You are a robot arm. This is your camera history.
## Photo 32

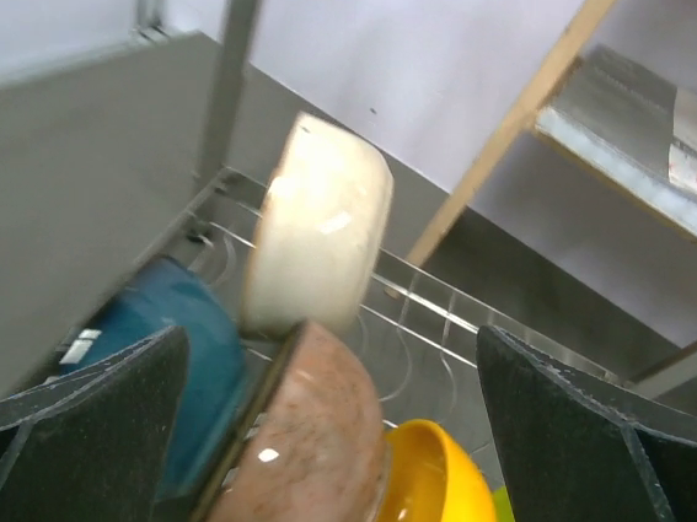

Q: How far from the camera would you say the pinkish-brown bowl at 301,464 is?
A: 6.7 in
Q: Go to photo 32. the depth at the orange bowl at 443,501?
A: 8.2 in
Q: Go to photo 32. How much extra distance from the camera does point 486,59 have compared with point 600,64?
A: 4.1 in
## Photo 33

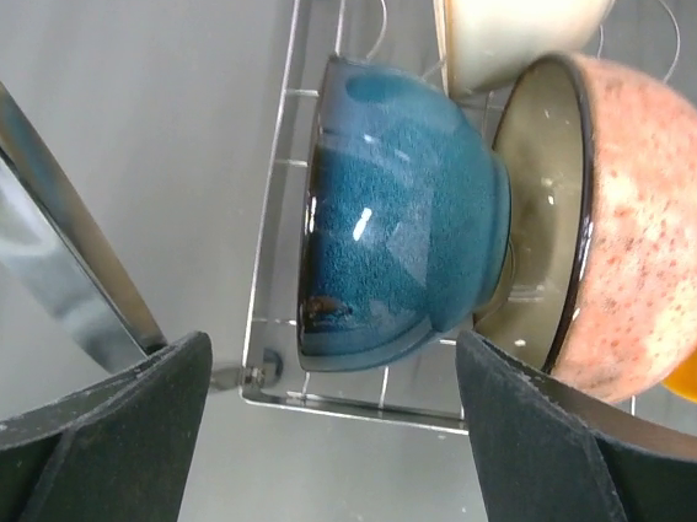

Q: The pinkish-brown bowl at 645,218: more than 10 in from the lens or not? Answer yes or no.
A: no
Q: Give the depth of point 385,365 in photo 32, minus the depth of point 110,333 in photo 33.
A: 11.4 in
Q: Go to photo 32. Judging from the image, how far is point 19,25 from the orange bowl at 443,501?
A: 25.3 in
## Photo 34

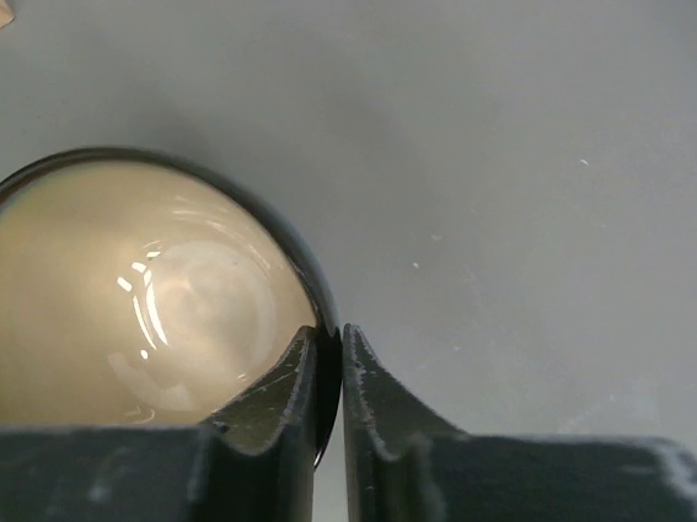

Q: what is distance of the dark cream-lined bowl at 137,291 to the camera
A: 6.7 in
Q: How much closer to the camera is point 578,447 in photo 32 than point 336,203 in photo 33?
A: 2.1 in
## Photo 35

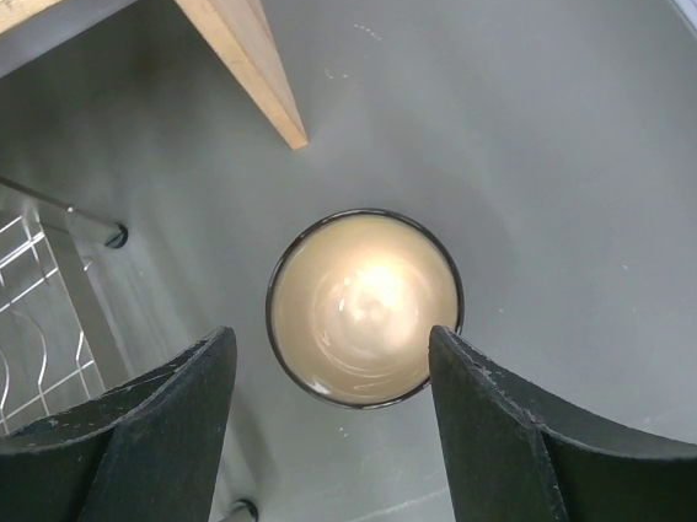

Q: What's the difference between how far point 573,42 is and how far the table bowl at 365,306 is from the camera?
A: 2.2 in
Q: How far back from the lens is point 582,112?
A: 14.0 in
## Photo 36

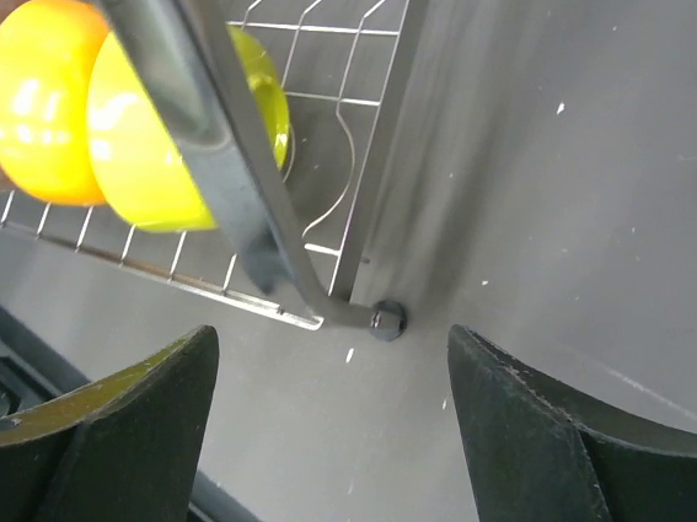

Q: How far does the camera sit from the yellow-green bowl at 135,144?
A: 7.8 in
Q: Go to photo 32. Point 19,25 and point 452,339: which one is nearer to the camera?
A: point 452,339
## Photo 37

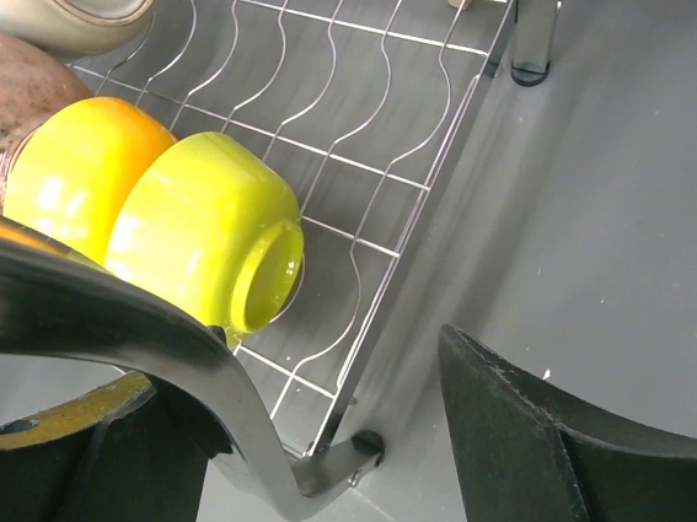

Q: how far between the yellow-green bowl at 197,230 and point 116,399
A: 4.4 in
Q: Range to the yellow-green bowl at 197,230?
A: 7.5 in
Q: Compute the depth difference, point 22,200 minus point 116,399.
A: 5.1 in
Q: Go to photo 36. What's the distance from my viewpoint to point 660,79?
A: 10.1 in
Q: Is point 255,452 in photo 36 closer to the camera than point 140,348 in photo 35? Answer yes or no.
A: yes
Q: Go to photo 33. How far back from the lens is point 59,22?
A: 13.3 in
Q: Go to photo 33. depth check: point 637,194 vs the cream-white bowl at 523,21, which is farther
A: the cream-white bowl at 523,21
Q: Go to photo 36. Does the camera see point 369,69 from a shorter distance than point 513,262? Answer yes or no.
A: no
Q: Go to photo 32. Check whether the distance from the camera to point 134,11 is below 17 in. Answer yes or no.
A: no
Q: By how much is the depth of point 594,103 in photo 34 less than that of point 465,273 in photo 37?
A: 3.2 in
